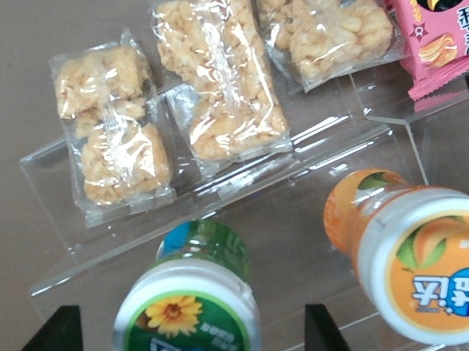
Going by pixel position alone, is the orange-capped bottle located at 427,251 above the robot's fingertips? Yes.
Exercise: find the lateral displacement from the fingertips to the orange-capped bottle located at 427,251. Around 8.0 centimeters right.
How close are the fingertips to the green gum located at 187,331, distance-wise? It's 1.7 centimeters.
